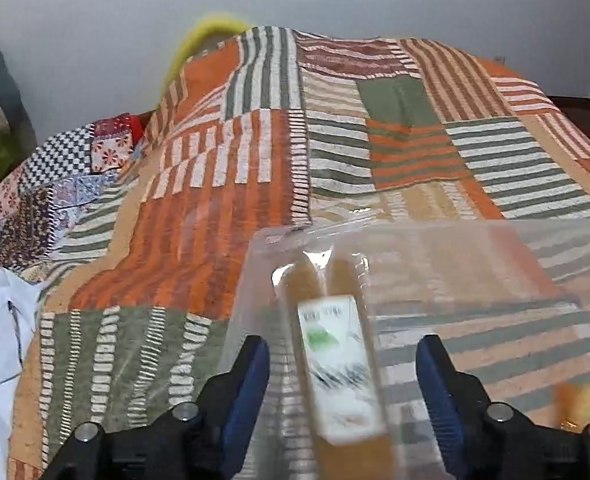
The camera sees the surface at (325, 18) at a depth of 116.5 cm.
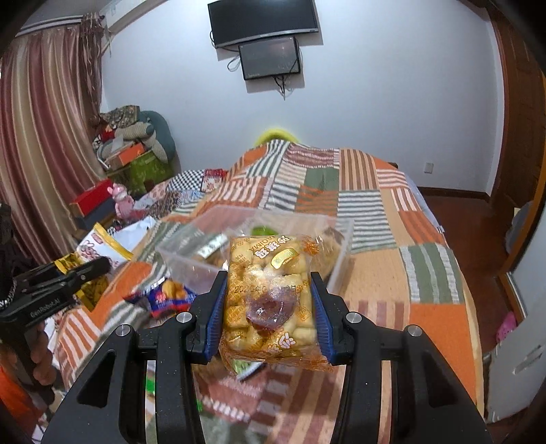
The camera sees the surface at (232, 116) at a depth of 143.3 cm.
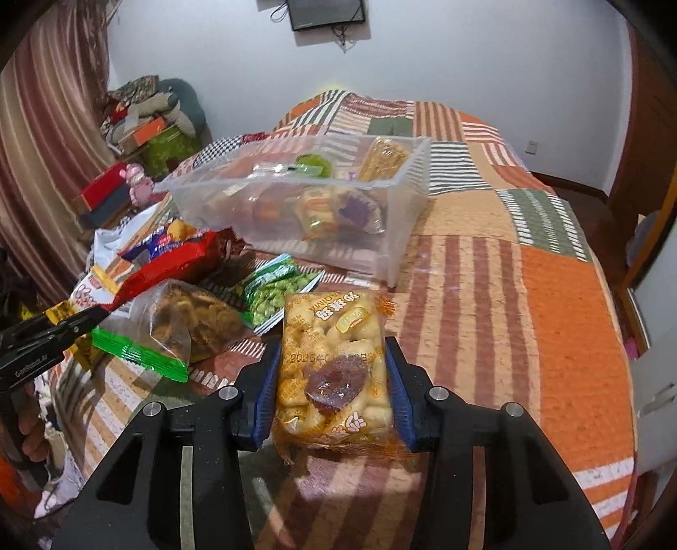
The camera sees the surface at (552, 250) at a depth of 17.2 cm.
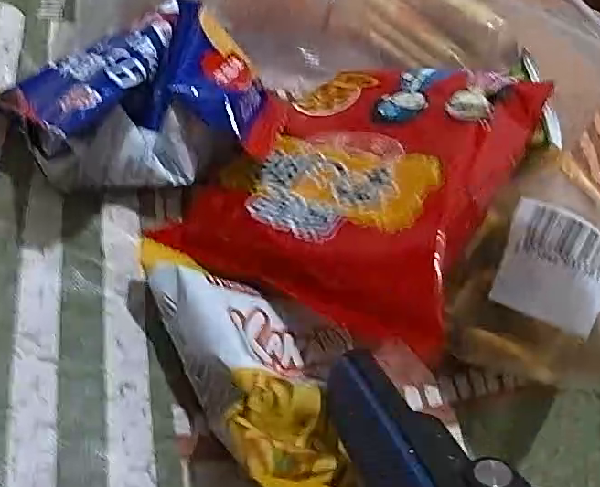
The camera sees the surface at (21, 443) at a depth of 11.6 cm.
